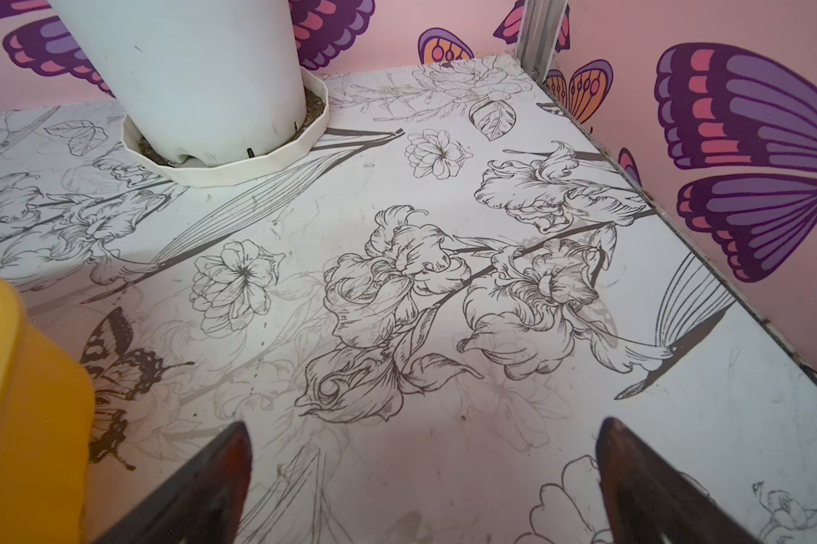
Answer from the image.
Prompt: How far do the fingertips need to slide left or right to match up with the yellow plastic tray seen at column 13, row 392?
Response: left by 13.9 cm

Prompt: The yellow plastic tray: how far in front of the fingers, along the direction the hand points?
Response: approximately 2.1 cm

